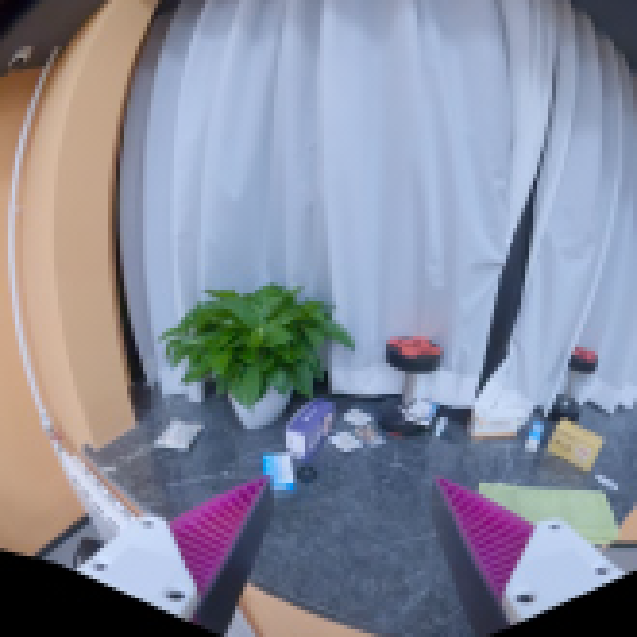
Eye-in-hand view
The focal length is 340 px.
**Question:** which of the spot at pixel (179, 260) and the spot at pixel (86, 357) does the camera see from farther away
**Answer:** spot at pixel (179, 260)

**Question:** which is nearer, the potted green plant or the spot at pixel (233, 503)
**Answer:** spot at pixel (233, 503)

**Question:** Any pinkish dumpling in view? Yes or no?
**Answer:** no

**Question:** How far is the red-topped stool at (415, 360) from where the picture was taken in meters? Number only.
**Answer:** 0.860

